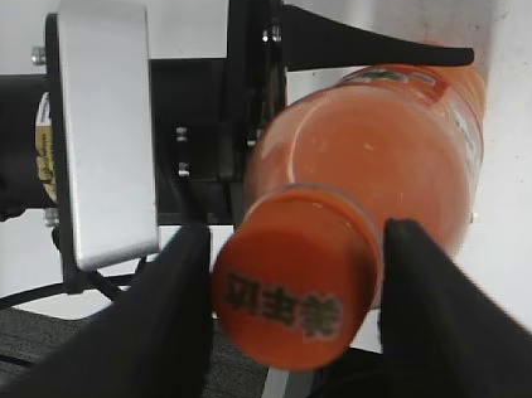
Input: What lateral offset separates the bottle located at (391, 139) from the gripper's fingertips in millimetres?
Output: Right by 22 mm
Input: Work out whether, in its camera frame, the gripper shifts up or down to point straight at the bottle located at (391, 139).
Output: Up
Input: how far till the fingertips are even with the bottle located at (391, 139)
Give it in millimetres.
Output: ~30 mm
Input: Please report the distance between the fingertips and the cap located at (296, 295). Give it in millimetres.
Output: ~16 mm
